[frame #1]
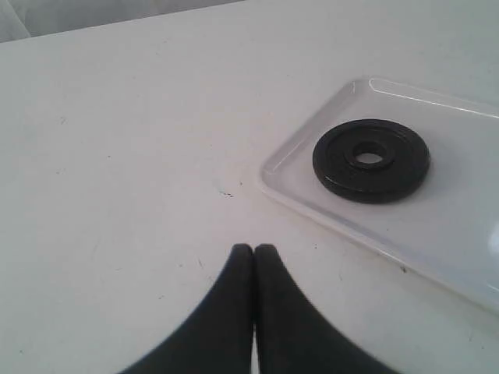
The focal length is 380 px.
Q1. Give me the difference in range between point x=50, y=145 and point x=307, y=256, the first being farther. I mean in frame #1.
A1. Approx. 159 millimetres

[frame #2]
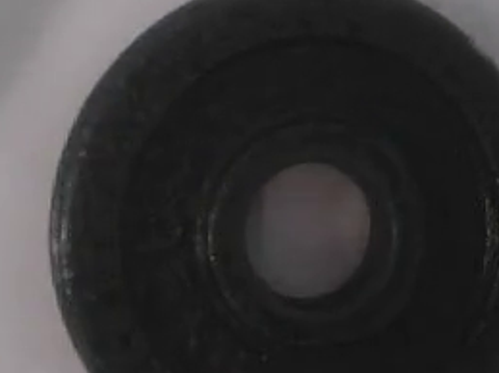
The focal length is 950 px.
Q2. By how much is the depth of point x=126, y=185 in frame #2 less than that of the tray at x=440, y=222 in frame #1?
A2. 104 millimetres

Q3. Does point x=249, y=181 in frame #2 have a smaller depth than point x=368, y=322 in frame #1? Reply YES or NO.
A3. YES

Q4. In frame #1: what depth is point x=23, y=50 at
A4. Approx. 676 millimetres

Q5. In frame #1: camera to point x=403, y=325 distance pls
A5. Approx. 225 millimetres

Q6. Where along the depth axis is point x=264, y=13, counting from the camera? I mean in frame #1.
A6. Approx. 622 millimetres

